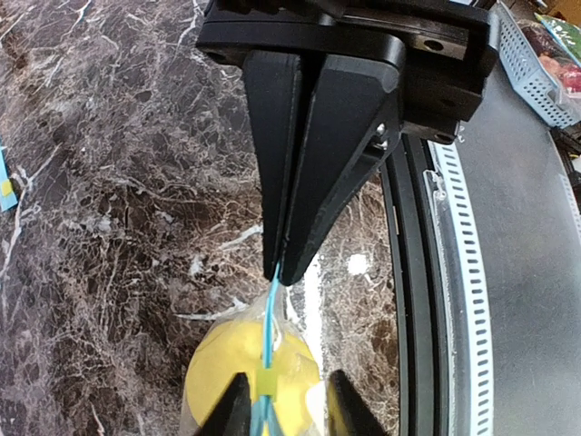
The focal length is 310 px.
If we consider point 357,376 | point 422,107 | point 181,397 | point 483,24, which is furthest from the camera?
point 357,376

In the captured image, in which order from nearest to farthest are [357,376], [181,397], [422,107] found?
[422,107], [181,397], [357,376]

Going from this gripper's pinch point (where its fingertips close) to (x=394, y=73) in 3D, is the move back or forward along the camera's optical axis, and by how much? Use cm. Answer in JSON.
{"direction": "back", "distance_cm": 2.0}

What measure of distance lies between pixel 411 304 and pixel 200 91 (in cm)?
28.5

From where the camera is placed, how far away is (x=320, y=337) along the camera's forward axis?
227 millimetres

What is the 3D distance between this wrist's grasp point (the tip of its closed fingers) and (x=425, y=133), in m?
0.111

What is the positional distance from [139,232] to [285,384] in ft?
0.524

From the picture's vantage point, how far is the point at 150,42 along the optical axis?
0.973ft

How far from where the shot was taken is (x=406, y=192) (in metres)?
0.301

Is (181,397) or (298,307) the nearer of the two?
(181,397)

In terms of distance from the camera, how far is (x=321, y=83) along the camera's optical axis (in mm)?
79

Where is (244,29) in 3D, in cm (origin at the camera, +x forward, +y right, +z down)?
(8.7, -1.2, -6.1)

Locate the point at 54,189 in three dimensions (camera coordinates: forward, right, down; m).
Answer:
(0.213, -0.192, -0.025)

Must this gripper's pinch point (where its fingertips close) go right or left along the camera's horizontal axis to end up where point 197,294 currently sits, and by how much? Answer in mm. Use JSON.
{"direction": "left", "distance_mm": 65}

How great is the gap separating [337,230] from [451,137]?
162 millimetres

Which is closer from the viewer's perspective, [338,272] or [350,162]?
[350,162]

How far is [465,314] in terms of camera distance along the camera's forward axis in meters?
0.265

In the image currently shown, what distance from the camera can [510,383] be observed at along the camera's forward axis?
0.249 m

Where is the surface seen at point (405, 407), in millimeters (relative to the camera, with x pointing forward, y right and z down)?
(219, 105, 161)

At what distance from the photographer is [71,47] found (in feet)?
0.883

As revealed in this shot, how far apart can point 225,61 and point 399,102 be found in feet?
0.214

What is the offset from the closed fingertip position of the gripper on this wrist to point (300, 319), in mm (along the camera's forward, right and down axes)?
(136, 11, 22)

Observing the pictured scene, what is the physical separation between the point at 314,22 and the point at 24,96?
33.0 cm

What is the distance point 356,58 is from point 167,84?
0.263 m

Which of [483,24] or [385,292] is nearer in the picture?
[483,24]

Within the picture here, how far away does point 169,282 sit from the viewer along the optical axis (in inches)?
8.45

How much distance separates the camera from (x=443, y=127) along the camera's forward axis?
0.109 m
